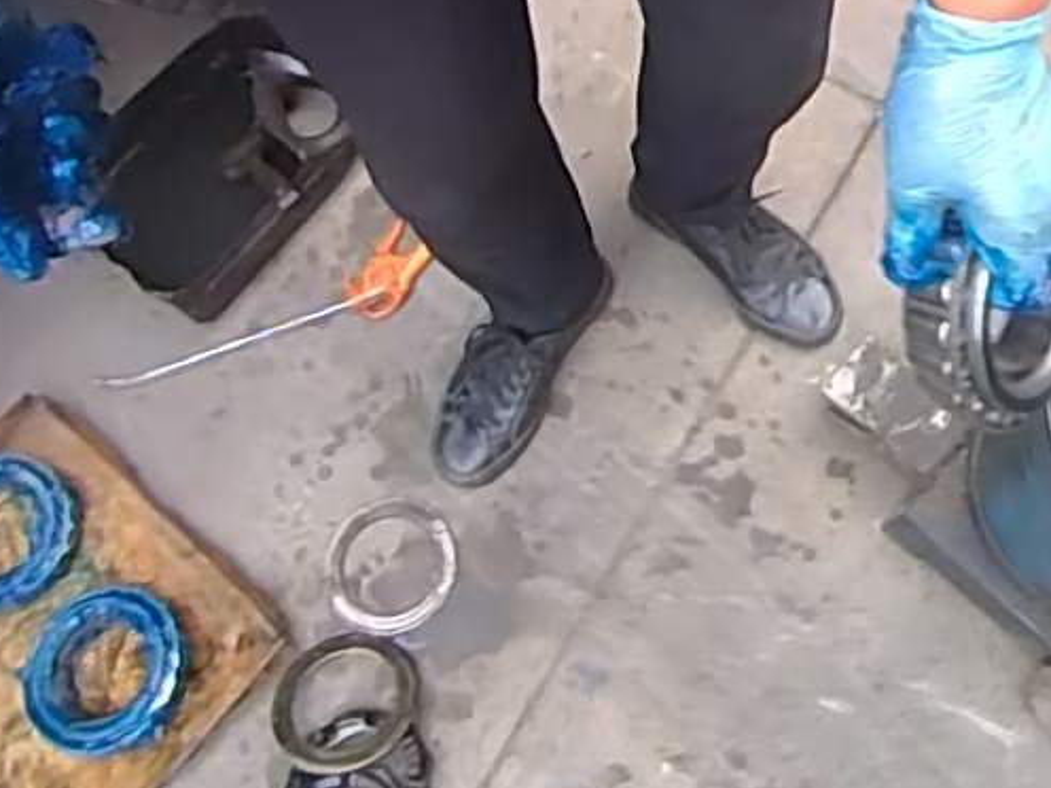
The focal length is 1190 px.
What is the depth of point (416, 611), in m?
1.101
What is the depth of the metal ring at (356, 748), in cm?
104.5
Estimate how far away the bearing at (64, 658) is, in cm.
105.5
